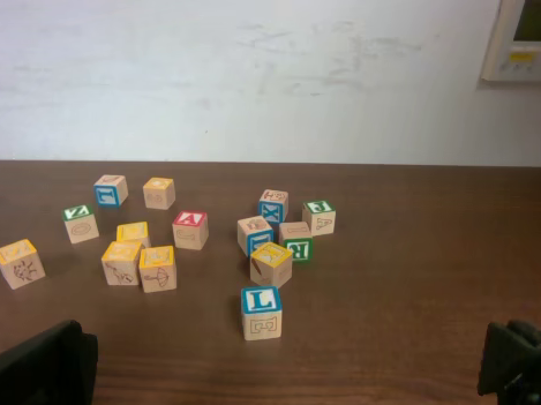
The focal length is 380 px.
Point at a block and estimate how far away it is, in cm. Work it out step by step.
Pixel: (17, 260)
Edge pixels: (11, 244), (28, 283)
Apparent size = √((28 - 11)² + (283 - 244)²) = 43 px
Physical size ≈ 4.1 cm
Distance from the camera = focal length × physical size / apparent size = 380 × 4.1 / 43 = 36.2 cm
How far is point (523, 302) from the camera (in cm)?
35.1
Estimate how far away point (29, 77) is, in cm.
56.2
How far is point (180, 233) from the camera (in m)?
0.408
